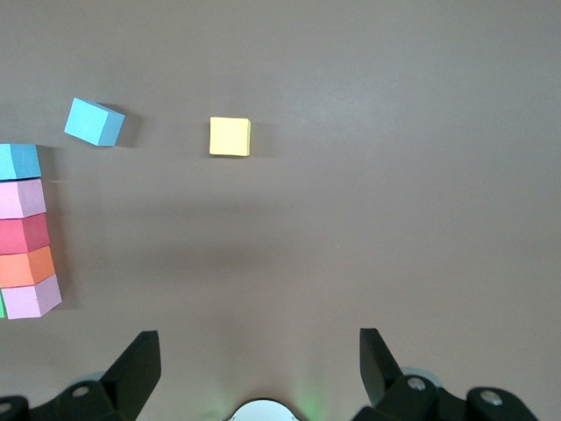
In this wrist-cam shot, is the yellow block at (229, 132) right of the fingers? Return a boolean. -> False
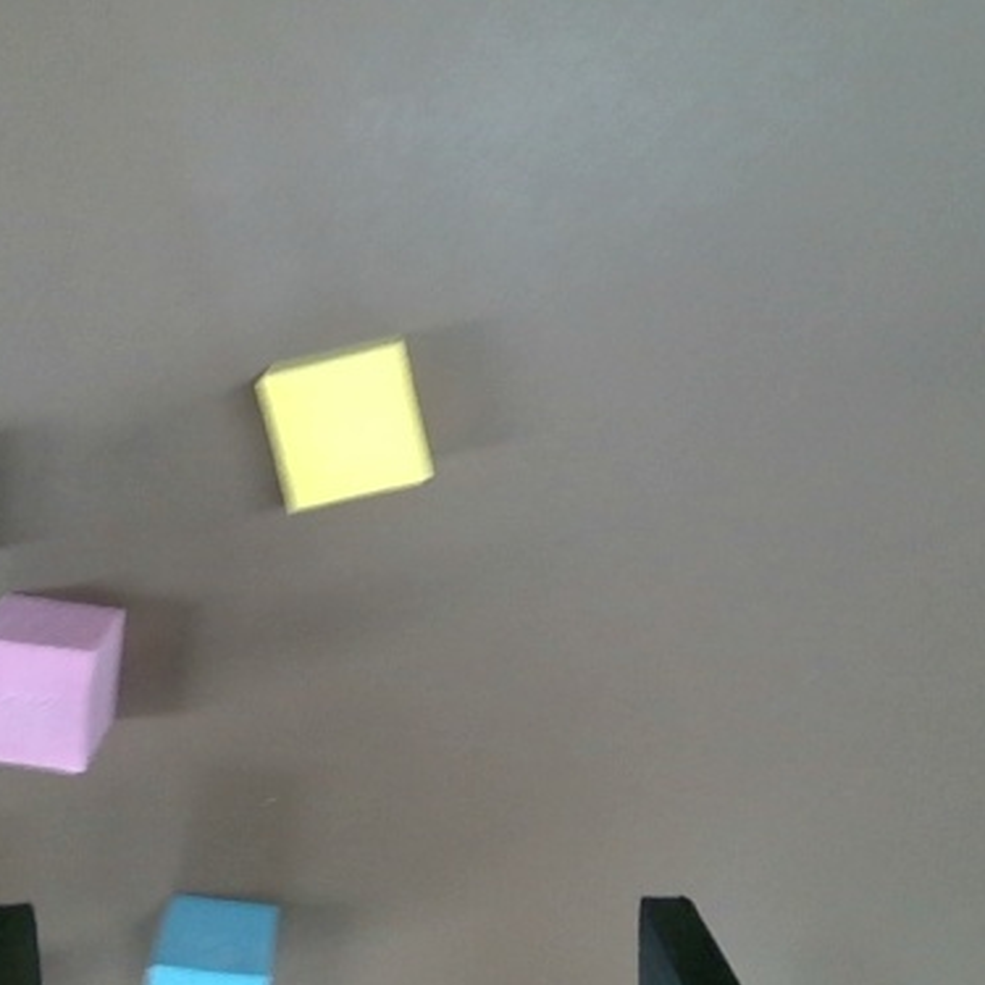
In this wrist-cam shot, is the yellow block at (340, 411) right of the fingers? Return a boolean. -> False
